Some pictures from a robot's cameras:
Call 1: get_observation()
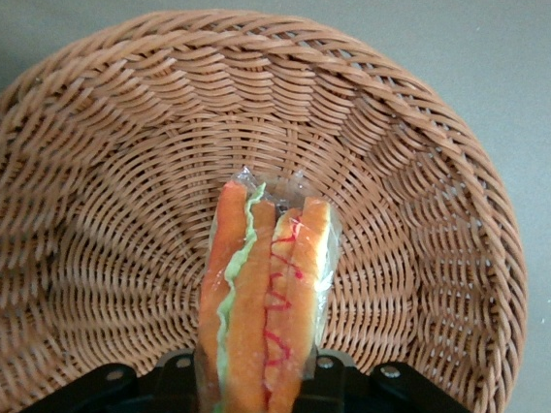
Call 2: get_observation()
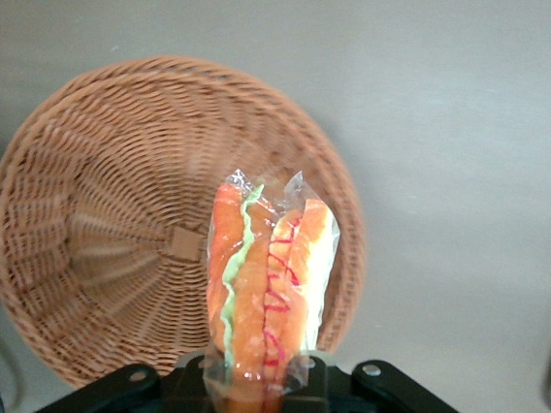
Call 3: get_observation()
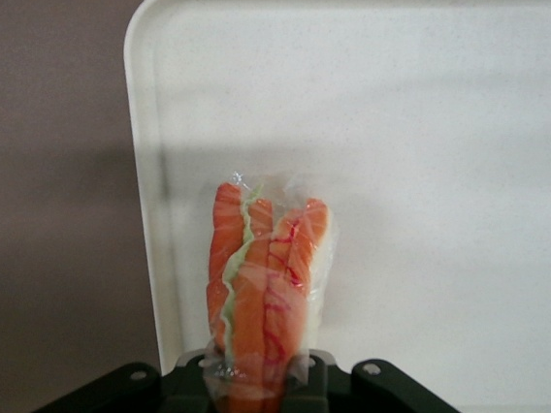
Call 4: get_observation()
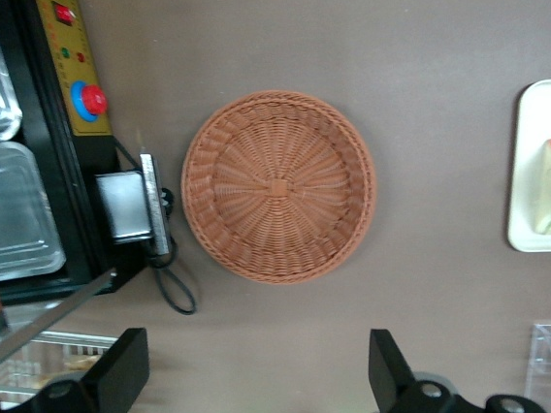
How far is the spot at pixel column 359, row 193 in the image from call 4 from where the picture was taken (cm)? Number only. 56.7
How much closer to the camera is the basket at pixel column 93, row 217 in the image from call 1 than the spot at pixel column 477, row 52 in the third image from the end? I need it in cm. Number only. 9.4
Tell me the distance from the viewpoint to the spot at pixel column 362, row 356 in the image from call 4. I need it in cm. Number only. 66.6
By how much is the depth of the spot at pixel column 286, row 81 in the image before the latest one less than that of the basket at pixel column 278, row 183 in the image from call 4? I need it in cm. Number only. 40.5
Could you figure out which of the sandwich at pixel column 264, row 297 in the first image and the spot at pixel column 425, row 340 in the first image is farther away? spot at pixel column 425, row 340 in the first image
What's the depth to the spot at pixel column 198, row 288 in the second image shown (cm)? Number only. 33.7
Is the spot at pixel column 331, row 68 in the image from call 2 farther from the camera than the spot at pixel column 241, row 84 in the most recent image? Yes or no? No
